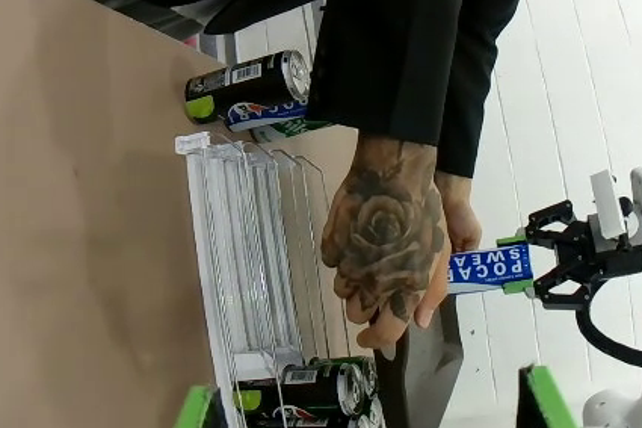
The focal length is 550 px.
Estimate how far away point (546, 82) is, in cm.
206.7
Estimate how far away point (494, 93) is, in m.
2.11
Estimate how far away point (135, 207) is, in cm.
47.6
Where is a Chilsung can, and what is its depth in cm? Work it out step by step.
Position in the image: (314, 392)
Edge pixels: (298, 366), (300, 418)
Apparent size = √((300 - 298)² + (418 - 366)²) = 52 px
Real size ≈ 5.5 cm
Depth = focal length · real size / apparent size = 550 · 5.5 / 52 = 58.2 cm
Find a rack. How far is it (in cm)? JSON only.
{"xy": [257, 197], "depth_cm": 70.3}
